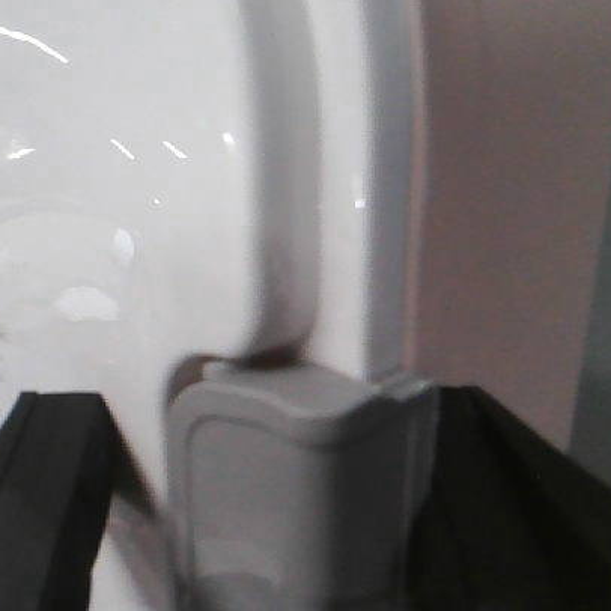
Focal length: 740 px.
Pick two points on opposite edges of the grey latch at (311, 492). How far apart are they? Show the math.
Physical span ≈ 3.2 cm
Endpoints: (167, 492), (426, 492)
Span in the image = 426 - 167 = 259 px
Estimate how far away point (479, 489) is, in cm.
8.6
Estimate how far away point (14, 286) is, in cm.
12.5
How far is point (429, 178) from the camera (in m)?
0.085
